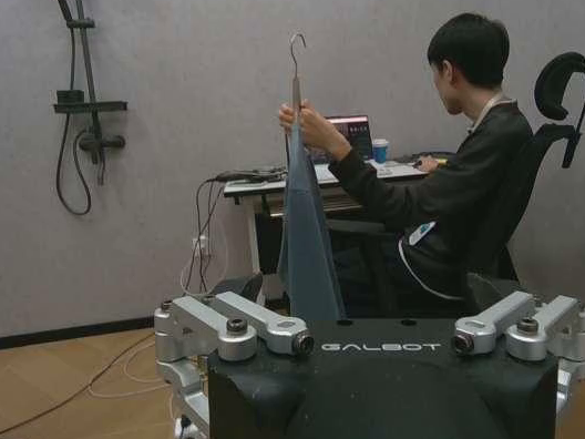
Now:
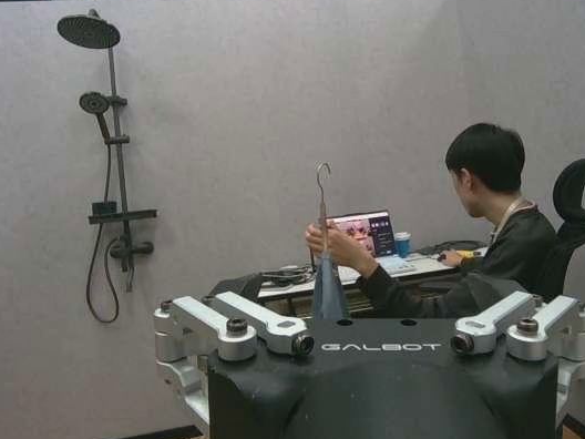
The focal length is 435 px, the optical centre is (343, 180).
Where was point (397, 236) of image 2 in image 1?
[375, 143]
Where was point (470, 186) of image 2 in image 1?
[451, 80]
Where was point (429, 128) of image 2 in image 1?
[415, 32]
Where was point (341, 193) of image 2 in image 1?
[321, 96]
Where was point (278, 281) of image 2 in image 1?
[253, 178]
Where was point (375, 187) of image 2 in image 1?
[355, 92]
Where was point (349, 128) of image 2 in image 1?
[332, 27]
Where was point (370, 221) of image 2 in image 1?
[349, 125]
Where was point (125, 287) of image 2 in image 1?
[97, 180]
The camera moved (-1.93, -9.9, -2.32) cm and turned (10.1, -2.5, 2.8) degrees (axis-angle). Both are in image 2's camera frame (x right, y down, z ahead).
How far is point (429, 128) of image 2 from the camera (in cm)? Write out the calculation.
In image 1: (415, 32)
Lens distortion: small
With the camera's turn undone = (415, 32) rotated by (-10.1, 2.5, -2.8) degrees = (426, 109)
Parallax in y = 109 - 128 = -19 px
Pixels from centre = 109 - 180 = -71 px
Depth = (focal length * move down - pixels from centre * move ahead) / parallax = (435 * (-9.9) - (-71) * (-2.32)) / (-19) = (-4306.5 - 164.72) / (-19) = -4471.22 / (-19) = 235.3 cm
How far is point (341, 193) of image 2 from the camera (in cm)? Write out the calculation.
In image 1: (321, 96)
Lens distortion: small
With the camera's turn undone = (321, 96) rotated by (-10.1, 2.5, -2.8) degrees = (338, 174)
Parallax in y = 174 - 193 = -19 px
Pixels from centre = 174 - 180 = -6 px
Depth = (focal length * move down - pixels from centre * move ahead) / parallax = (435 * (-9.9) - (-6) * (-2.32)) / (-19) = (-4306.5 - 13.92) / (-19) = -4320.42 / (-19) = 227.4 cm
